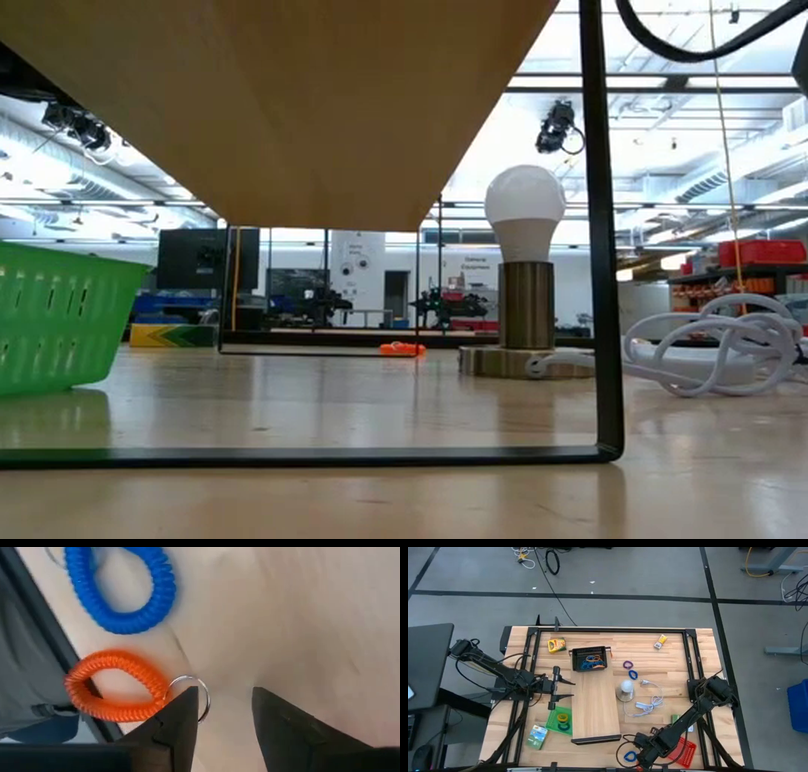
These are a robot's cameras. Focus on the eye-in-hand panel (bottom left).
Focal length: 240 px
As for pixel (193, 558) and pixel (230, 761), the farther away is pixel (230, 761).
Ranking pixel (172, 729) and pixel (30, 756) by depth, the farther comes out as pixel (172, 729).
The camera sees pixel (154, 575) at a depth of 4.0 inches.
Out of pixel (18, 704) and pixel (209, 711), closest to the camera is pixel (209, 711).
